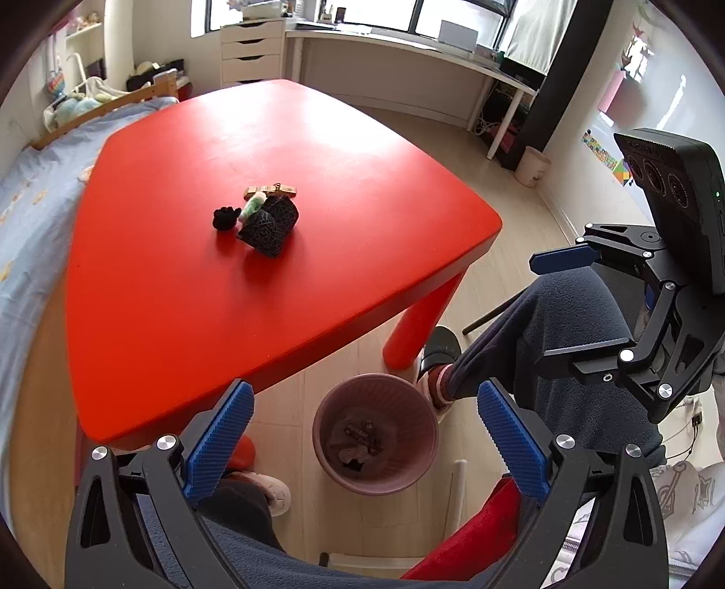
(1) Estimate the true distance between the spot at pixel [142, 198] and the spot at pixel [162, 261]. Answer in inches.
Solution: 5.5 inches.
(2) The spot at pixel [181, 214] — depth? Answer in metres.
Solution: 0.244 metres.
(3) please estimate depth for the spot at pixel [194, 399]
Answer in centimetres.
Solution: 16.0 centimetres.
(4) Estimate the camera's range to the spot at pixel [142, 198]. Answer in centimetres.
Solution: 25.0 centimetres.
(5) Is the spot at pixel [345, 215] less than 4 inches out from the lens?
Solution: No.
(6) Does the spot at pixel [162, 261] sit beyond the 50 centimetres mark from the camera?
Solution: No.
